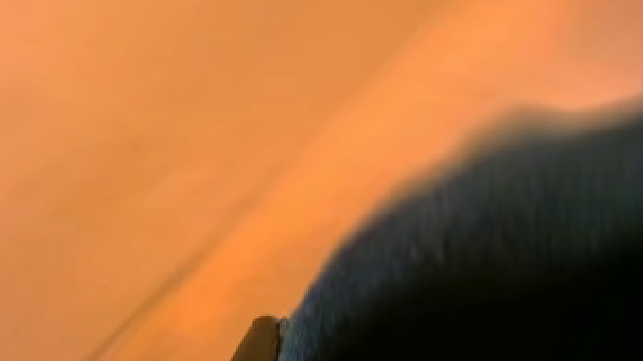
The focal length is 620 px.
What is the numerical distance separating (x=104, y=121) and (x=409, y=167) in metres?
0.287

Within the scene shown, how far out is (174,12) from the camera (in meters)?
0.486

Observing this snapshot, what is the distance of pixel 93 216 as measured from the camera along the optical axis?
2.083ft

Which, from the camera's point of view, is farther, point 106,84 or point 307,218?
point 307,218

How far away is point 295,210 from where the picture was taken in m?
0.672

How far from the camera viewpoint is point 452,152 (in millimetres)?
566

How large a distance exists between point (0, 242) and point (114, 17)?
297 mm

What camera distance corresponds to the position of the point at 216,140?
0.603 m

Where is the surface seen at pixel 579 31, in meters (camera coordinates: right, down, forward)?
(0.220, -0.128, 0.523)

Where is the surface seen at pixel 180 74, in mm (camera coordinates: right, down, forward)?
(-125, -94, 533)

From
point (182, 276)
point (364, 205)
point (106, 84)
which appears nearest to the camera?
point (106, 84)

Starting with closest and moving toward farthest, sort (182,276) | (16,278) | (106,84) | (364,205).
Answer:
(106,84), (364,205), (16,278), (182,276)

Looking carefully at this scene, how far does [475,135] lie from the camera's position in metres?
0.558

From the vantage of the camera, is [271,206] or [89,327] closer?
[271,206]

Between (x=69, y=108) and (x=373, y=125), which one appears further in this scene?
(x=373, y=125)

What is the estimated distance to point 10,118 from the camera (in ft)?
1.698

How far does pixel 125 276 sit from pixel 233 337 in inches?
6.08

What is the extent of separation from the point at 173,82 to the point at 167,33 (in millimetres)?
53

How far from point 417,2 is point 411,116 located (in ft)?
0.381

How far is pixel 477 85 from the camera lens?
22.50 inches

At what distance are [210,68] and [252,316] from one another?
0.274m

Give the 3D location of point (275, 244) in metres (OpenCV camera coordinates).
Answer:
(-0.051, 0.069, 0.675)

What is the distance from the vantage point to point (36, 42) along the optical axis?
1.547ft
